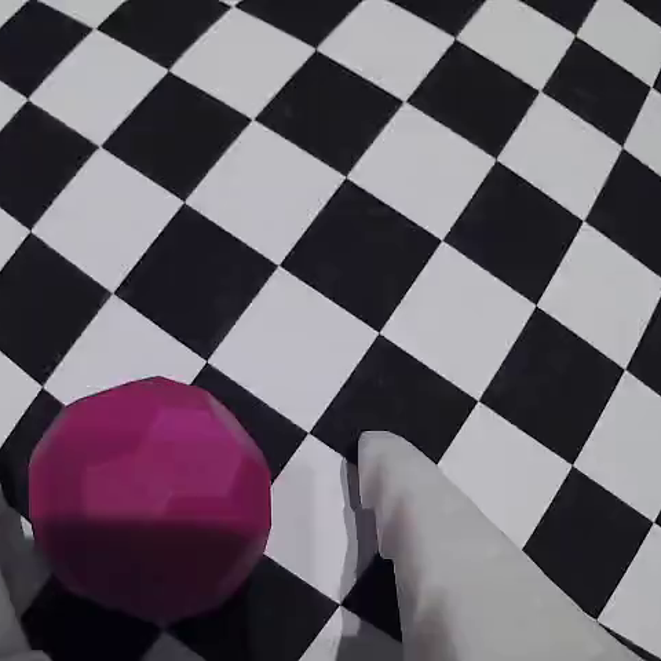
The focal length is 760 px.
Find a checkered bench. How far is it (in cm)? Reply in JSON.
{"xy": [255, 179], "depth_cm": 13.1}
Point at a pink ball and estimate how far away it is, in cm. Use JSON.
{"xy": [149, 499], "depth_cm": 8.6}
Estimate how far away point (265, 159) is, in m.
0.13
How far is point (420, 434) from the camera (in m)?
0.12
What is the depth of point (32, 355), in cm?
12.2
